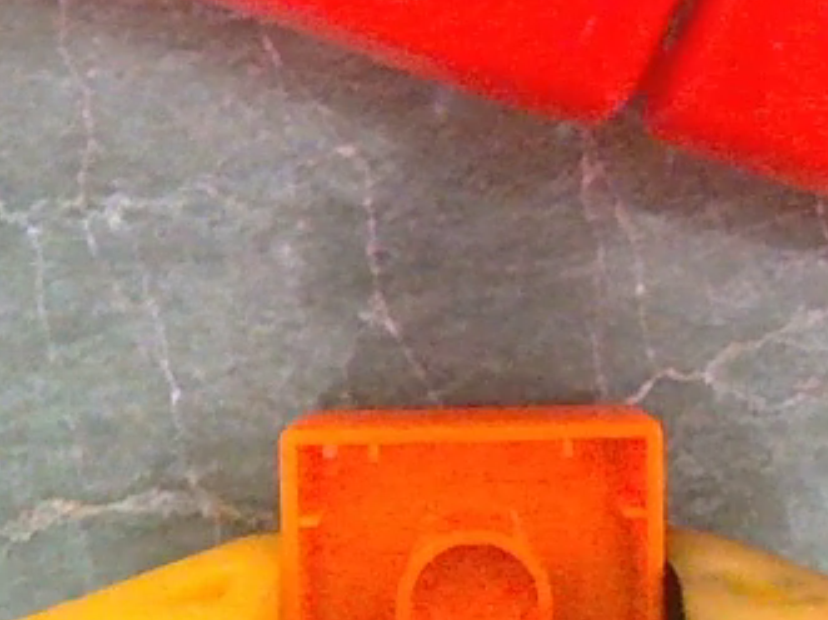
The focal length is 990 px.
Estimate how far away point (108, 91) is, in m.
0.096
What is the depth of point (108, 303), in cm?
9.5
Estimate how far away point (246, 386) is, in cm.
9.6
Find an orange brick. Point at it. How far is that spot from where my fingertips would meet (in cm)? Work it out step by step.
Where the fingertips would meet: at (488, 586), depth ≈ 9.4 cm
Orange brick: at (474, 556), depth ≈ 8.1 cm
Ahead = object depth − fingertip depth = 8.1 − 9.4 = -1.3 cm
Right of the fingertips ≈ -0.1 cm
Down from the fingertips ≈ -0.7 cm
Straight-line distance = √(ahead² + right² + down²) = √((-1.3)² + (-0.1)² + (-0.7)²) = 1.5 cm
